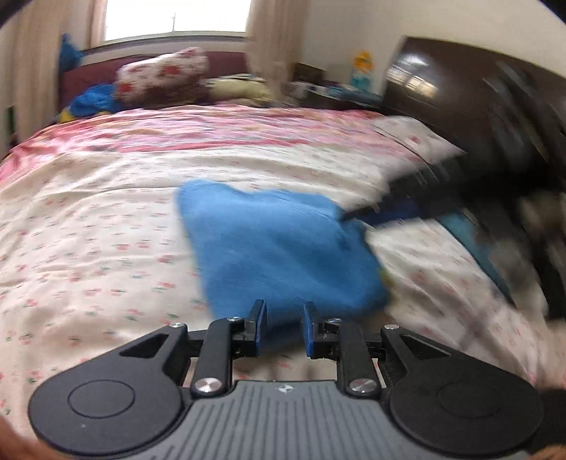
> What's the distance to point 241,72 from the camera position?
Looking through the camera, point 241,72 is about 173.5 centimeters away.
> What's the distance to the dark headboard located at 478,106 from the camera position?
Looking through the camera, the dark headboard located at 478,106 is about 86.9 centimeters away.
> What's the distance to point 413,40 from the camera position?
Looking through the camera, point 413,40 is about 109.9 centimeters away.
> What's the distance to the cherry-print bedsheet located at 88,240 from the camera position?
Looking through the camera, the cherry-print bedsheet located at 88,240 is about 27.3 centimeters away.
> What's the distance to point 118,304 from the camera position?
Looking through the camera, point 118,304 is about 20.3 centimeters away.
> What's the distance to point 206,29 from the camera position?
Looking through the camera, point 206,29 is about 166.2 centimeters away.
